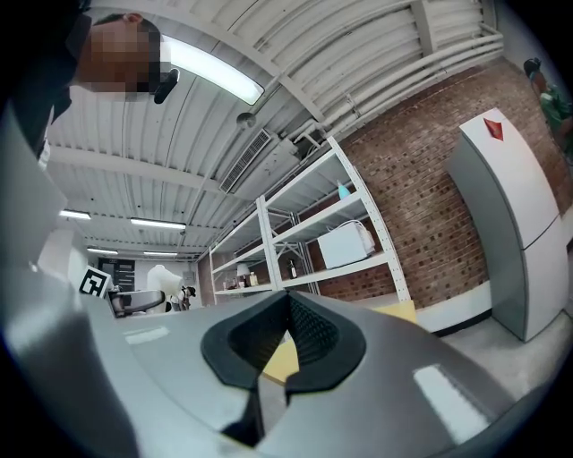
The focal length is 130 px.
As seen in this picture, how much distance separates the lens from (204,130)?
1.264 m

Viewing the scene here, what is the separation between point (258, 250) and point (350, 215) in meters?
0.987

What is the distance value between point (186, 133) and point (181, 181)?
0.741m

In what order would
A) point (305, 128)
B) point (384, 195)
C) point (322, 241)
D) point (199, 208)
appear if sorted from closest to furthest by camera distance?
point (322, 241), point (384, 195), point (305, 128), point (199, 208)

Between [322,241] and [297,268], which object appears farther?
[297,268]

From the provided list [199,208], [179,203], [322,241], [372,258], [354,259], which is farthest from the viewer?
[199,208]

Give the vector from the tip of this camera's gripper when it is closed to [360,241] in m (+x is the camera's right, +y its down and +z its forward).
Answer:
(0.432, 0.051, 0.661)

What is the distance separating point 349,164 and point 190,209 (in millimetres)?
2962

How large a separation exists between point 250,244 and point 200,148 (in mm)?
1859

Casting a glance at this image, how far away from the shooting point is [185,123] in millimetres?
1093

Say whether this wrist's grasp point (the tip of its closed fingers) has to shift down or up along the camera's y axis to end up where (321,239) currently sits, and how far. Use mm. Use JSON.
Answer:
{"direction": "down", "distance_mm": 49}

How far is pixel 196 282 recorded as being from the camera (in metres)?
4.958

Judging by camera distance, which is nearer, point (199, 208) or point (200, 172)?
point (200, 172)

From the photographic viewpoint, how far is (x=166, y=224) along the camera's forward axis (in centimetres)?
208.3

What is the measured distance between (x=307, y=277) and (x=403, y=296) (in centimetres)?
63.5

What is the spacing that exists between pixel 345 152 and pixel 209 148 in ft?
5.872

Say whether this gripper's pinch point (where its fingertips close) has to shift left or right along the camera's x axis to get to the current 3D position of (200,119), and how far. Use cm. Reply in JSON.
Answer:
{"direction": "left", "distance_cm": 102.4}

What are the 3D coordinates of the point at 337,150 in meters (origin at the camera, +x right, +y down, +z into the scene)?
(0.342, -0.551, 0.896)

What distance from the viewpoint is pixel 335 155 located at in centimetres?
92.5

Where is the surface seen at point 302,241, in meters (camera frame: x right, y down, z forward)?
(0.139, 0.207, 1.629)

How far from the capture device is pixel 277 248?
150.4cm

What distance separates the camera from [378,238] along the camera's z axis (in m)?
1.207

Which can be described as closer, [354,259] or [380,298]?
[354,259]

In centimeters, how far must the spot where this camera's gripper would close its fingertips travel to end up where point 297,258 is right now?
177.8

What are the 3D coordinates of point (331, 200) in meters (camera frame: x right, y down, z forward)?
(0.484, -0.288, 1.546)

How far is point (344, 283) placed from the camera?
137.4cm

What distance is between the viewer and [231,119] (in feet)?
4.149
